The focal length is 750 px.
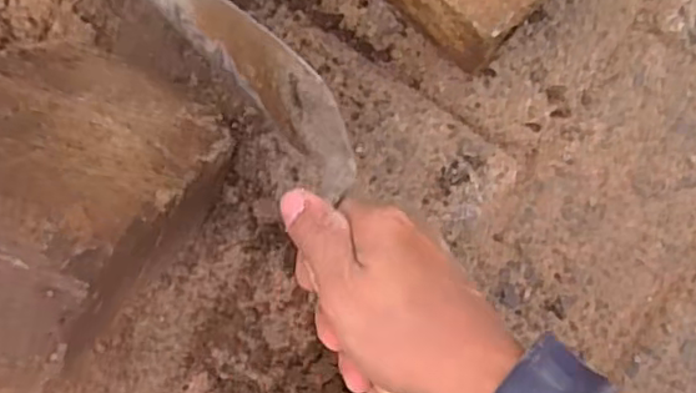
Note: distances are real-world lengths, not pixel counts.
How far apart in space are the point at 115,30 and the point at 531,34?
24.5 centimetres

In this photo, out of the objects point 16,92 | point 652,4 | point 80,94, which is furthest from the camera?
point 652,4

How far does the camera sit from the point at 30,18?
1.507ft

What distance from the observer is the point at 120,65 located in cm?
40.3

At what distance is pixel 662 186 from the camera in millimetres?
438

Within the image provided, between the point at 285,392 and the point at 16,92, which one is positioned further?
the point at 285,392

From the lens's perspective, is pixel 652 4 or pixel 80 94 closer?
pixel 80 94

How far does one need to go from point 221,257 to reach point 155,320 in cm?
5.6

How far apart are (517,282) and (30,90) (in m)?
0.281

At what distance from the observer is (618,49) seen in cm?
43.7

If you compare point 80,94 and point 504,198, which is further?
point 504,198

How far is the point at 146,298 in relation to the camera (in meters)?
0.463

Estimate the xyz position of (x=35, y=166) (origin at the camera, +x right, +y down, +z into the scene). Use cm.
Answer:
(-10.7, -1.0, 26.6)

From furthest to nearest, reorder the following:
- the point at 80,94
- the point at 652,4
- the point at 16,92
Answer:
the point at 652,4, the point at 80,94, the point at 16,92

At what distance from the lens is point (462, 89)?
0.445 metres

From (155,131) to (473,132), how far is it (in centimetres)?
18.9

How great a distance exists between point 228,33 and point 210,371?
214mm

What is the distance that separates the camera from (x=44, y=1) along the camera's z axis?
1.504 feet

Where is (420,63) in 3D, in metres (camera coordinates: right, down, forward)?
(0.044, -0.080, 0.449)

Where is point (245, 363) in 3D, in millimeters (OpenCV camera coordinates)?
(-62, 102, 461)

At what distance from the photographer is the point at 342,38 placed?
17.81 inches

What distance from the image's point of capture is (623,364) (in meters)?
0.443

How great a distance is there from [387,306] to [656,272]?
0.719 feet
